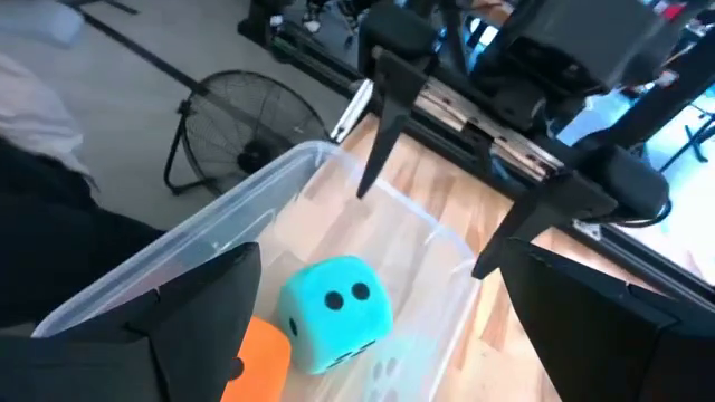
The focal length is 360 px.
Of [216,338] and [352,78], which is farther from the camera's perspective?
[352,78]

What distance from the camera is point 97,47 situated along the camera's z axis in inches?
64.70

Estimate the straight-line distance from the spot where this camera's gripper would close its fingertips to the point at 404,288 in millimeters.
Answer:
347

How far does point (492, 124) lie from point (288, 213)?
29.2cm

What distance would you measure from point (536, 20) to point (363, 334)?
0.249m

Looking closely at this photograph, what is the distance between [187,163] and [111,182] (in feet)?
0.835

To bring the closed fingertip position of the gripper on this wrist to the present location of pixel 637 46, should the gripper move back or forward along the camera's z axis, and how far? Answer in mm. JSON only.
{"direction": "forward", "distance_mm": 33}

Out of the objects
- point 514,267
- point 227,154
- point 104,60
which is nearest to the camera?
point 514,267

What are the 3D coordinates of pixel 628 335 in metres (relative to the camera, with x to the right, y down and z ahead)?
(0.049, 0.024, 0.064)

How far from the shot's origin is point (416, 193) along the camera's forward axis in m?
0.552

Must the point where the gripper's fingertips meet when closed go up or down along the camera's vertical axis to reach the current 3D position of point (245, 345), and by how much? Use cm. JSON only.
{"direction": "down", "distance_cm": 8.7}

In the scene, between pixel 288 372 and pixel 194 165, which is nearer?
pixel 288 372

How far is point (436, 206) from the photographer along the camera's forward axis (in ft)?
1.810

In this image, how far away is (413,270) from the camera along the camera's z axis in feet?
1.514

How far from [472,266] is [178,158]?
132.4cm

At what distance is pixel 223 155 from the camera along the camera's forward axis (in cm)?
124.5

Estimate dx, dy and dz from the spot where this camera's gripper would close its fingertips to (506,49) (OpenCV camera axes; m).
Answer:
(0.066, -0.094, 0.074)

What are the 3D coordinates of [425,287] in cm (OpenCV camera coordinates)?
(8.6, 11.0, 45.1)

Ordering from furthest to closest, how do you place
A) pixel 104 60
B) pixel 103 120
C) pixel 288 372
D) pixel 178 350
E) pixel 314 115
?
pixel 104 60 → pixel 103 120 → pixel 314 115 → pixel 288 372 → pixel 178 350

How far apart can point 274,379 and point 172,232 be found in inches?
4.86

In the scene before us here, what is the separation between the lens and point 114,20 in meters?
1.799

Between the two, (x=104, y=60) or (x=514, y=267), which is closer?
(x=514, y=267)

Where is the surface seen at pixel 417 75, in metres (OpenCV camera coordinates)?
(0.033, -0.066, 0.195)

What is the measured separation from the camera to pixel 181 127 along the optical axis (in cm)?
124.1

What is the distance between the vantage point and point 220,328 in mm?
81

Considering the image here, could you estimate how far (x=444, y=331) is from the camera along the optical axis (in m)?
0.257

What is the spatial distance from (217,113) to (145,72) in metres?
0.768
